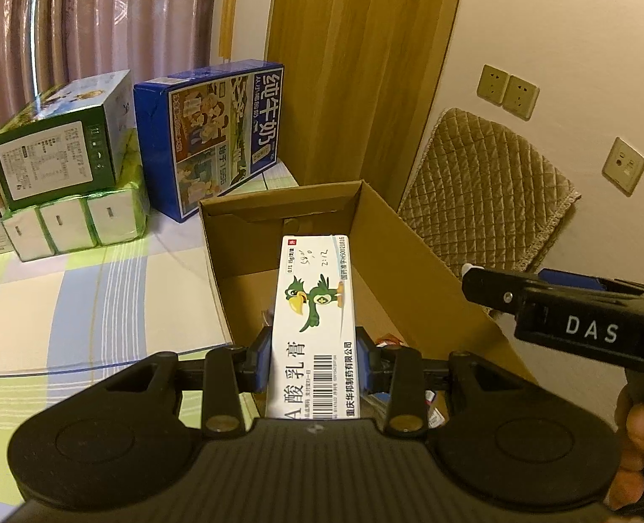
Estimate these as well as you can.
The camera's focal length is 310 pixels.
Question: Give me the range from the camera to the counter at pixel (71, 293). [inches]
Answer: 13.4 in

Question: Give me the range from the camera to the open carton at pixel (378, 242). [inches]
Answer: 15.7 in

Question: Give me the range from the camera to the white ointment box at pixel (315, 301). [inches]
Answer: 5.9 in

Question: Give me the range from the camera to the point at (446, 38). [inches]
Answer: 25.6 in

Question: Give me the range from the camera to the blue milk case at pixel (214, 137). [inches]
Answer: 18.0 in

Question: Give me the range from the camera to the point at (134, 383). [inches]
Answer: 2.9 in

